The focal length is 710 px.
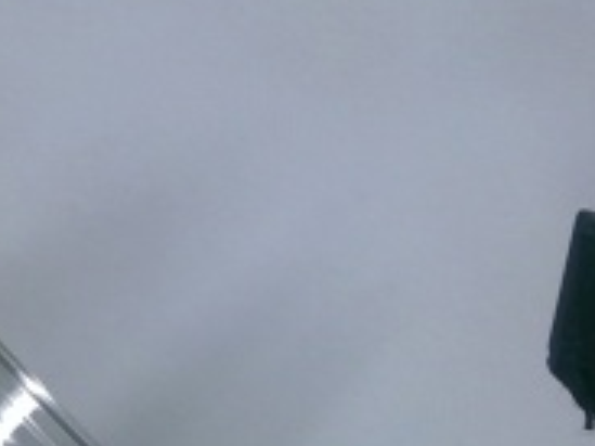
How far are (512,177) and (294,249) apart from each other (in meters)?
0.106

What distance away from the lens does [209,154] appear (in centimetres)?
29.8

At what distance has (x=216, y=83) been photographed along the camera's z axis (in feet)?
1.059

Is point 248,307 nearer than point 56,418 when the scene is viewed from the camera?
No

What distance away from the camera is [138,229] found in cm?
27.1

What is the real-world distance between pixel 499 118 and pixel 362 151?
2.78 inches

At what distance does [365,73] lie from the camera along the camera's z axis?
34.5 cm

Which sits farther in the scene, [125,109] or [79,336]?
[125,109]

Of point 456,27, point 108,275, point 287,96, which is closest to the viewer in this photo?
point 108,275

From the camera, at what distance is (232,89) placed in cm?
32.3

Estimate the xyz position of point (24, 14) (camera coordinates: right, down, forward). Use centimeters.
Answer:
(-13.3, -10.2, 32.3)

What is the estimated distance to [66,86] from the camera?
304mm

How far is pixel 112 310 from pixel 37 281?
0.030 m

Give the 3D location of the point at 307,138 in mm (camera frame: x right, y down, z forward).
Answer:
(3, -37, 315)

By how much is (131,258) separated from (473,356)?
0.422 ft

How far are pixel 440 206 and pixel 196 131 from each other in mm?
106

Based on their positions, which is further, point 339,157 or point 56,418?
point 339,157

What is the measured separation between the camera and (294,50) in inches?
13.61

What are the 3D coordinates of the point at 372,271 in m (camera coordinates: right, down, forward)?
(0.027, 0.018, 0.284)

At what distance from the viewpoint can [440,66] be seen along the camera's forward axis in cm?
35.8

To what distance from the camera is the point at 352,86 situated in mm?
339

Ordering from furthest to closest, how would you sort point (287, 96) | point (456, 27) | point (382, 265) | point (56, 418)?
point (456, 27) > point (287, 96) > point (382, 265) > point (56, 418)

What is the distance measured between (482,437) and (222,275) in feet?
0.340
